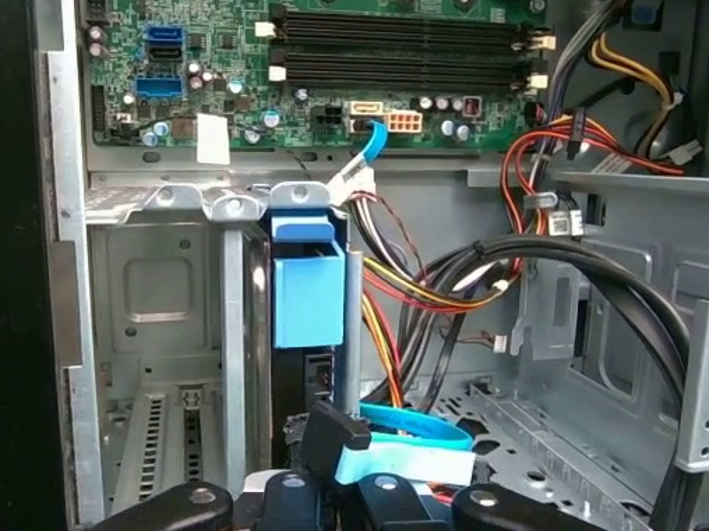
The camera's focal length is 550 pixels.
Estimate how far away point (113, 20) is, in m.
0.27
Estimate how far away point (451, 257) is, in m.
0.28
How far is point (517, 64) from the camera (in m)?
0.30
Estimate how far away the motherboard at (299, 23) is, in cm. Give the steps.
Actual span ≈ 23.8 cm
Opposite edges: (84, 21), (542, 27)
Span in the image = √((542 − 84)² + (27 − 21)²) = 458 px
Depth = focal length × actual span / span in the image = 550 × 23.8 / 458 = 28.6 cm
